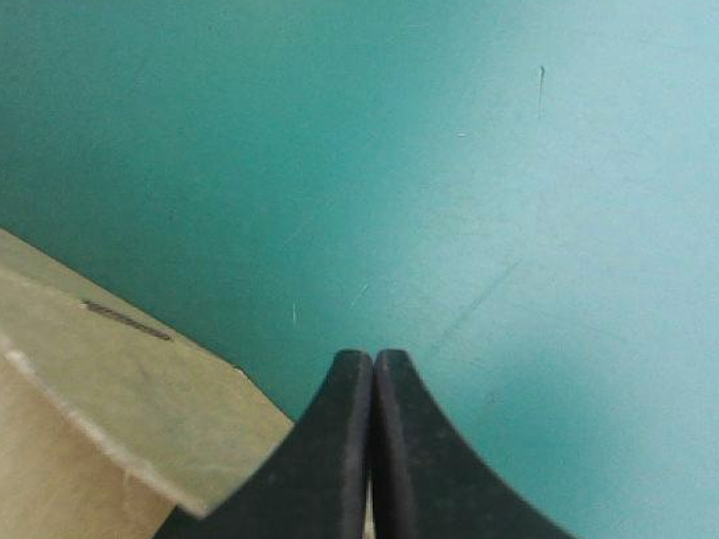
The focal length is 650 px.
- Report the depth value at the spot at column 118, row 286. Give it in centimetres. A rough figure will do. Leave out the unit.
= 33
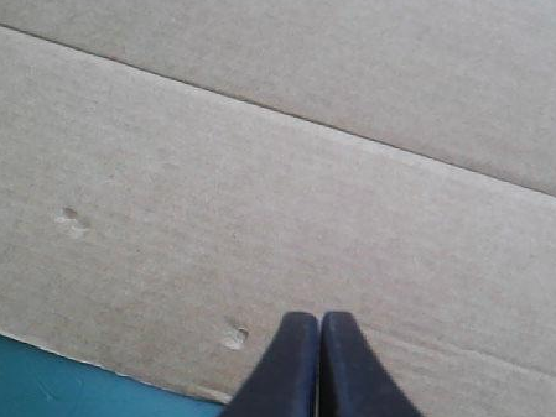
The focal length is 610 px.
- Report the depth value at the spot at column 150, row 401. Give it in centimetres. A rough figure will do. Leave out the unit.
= 22
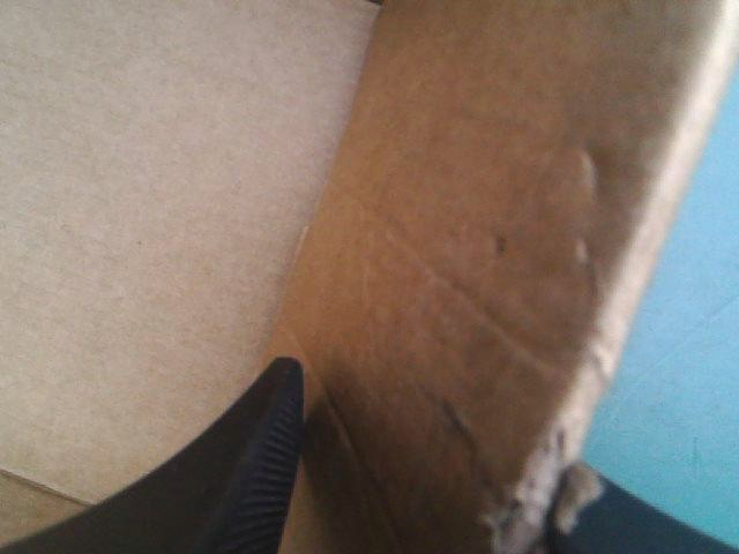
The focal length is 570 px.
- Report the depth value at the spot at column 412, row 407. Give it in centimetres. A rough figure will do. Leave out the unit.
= 9
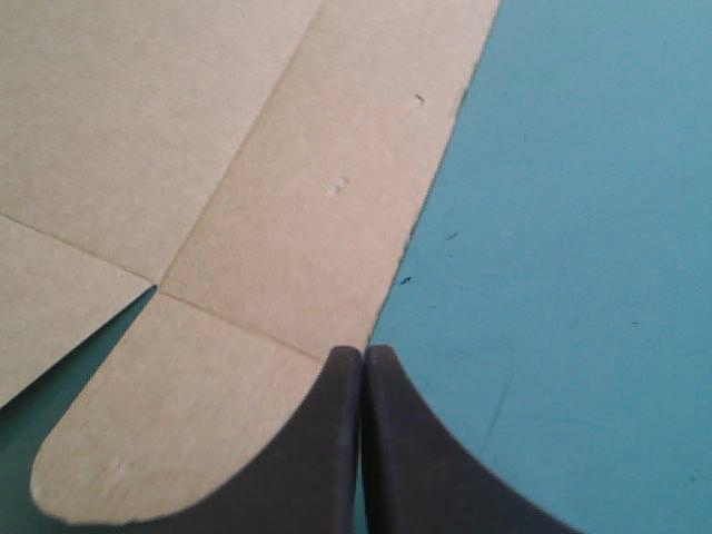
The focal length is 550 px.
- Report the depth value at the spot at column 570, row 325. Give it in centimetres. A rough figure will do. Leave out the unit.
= 24
